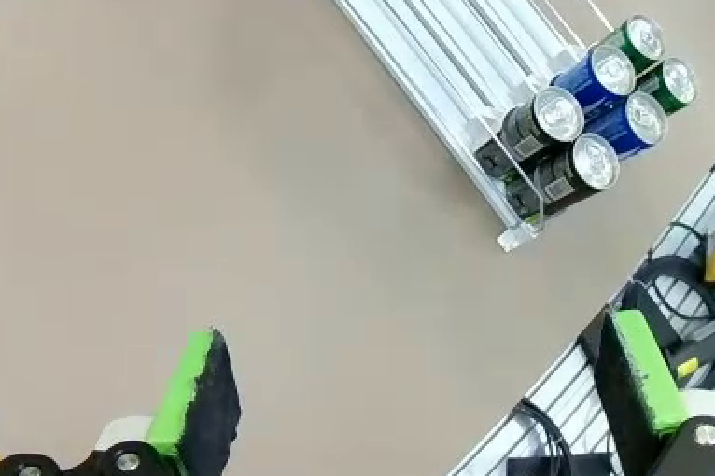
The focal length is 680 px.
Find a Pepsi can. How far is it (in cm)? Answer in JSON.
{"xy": [600, 81], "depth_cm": 58.4}
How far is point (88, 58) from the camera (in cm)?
57.6
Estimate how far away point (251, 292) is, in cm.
55.8
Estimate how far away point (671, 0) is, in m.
0.896
